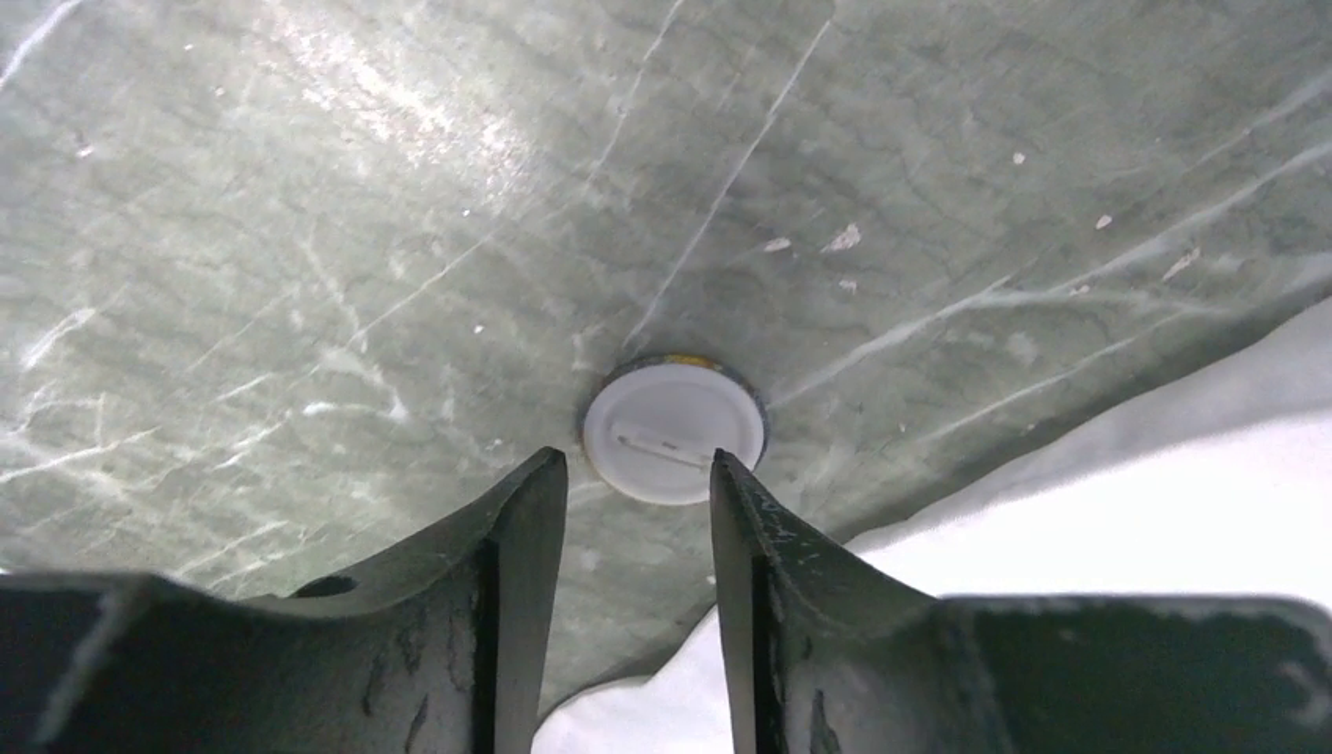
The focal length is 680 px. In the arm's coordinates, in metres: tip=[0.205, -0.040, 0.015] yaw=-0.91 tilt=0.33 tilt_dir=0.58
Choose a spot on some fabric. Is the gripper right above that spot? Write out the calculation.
Fabric: at (1172, 503)
Going straight down, the gripper lands at: (637, 439)
Gap right in the image ~ 0.118 m
Gap up in the image ~ -0.007 m
Image right, in the arm's axes = (cos(yaw), sin(yaw)) = (cos(-0.91), sin(-0.91)) = (0.614, -0.790)
Image up, in the arm's axes = (-sin(yaw), cos(yaw)) = (0.790, 0.614)
Move = gap right * image right + gap up * image up = 0.118 * (0.614, -0.790) + (-0.007) * (0.790, 0.614) = (0.067, -0.098) m
New position = tip + move = (0.205, -0.040) + (0.067, -0.098) = (0.272, -0.138) m
Distance to move = sqrt(0.067**2 + (-0.098)**2) = 0.119 m
Lined up (within 0.02 m)? 0.119 >= 0.02, so no
